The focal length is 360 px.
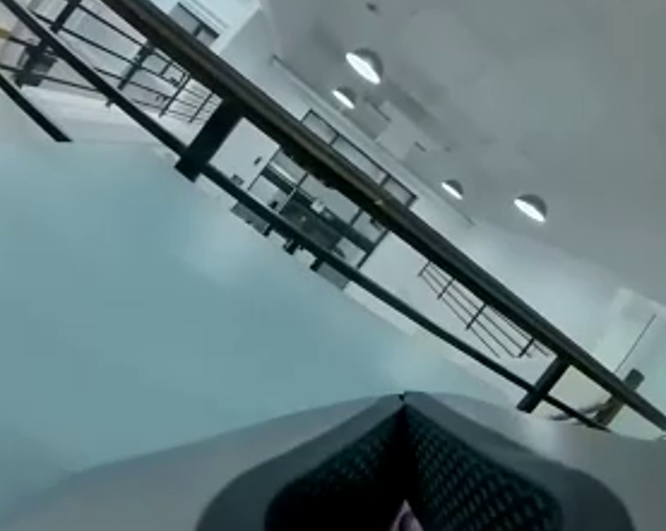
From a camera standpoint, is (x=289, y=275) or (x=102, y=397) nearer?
(x=102, y=397)

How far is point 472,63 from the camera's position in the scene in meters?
3.795

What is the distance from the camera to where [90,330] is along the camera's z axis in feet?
0.960

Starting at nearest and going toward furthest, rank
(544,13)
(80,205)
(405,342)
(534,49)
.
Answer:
1. (80,205)
2. (405,342)
3. (544,13)
4. (534,49)

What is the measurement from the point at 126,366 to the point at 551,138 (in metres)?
5.020

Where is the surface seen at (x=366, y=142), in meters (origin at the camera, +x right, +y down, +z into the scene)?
(0.650, -2.540, 7.218)

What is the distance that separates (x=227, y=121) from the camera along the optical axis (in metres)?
0.877

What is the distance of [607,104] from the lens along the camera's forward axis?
9.311 feet

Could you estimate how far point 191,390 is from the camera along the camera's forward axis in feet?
1.058

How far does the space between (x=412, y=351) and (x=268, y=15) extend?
552.8cm

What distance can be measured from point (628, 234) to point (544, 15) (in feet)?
11.135

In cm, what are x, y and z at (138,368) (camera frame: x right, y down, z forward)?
(-16.5, 8.9, 30.0)

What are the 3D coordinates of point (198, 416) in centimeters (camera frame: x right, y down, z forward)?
(-11.5, 12.8, 30.2)

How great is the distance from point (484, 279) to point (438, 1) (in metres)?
3.712

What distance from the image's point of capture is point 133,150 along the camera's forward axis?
71.3 cm

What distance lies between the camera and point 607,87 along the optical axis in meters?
2.650

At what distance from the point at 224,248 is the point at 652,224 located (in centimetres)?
527.4

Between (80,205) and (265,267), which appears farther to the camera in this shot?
(265,267)

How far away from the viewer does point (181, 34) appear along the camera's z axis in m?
0.798

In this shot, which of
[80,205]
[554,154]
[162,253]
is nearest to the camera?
[80,205]

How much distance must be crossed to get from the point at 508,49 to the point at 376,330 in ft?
12.618

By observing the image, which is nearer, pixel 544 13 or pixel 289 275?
pixel 289 275

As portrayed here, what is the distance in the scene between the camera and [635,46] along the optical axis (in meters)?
2.049
